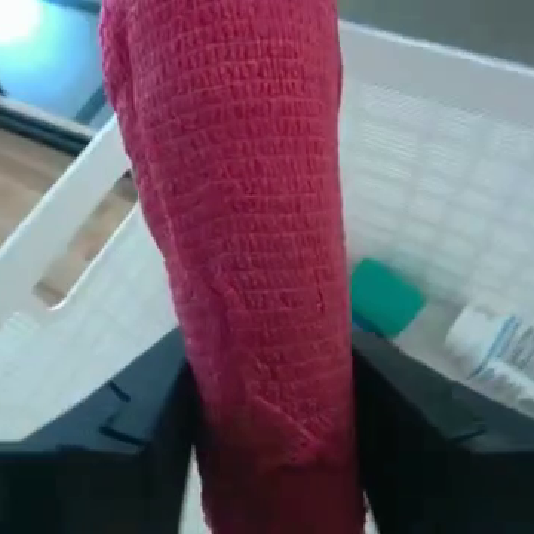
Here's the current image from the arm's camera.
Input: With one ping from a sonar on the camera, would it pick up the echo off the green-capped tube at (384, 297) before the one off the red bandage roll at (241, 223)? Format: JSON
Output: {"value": "no"}
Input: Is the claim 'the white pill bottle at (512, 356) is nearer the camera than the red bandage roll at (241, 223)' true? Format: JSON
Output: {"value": "no"}
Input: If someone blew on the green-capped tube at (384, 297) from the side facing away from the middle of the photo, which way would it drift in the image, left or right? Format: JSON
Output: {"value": "left"}
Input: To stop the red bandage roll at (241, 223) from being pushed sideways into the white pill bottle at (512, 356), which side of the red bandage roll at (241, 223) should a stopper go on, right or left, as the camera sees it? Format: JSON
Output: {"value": "right"}
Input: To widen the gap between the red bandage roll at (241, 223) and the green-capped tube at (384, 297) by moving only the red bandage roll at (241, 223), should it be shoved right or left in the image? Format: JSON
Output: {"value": "left"}
